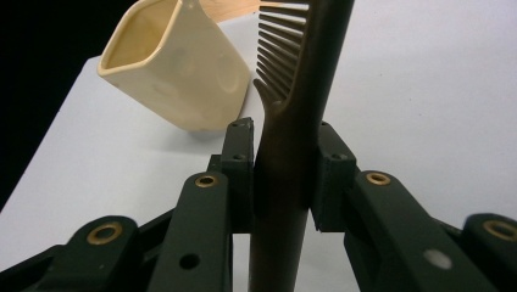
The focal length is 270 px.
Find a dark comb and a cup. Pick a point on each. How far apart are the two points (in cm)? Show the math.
Dark comb: at (303, 27), depth ≈ 7.1 cm
Cup: at (171, 62), depth ≈ 19.1 cm
Difference across the image ≈ 8.0 cm
Depth difference = 19.1 − 7.1 = 12.0 cm
Total distance = √(difference across the image² + depth difference²) = √(8.0² + 12.0²) = 14.4 cm
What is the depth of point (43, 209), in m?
0.38
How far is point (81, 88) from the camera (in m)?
0.50
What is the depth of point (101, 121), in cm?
40.5
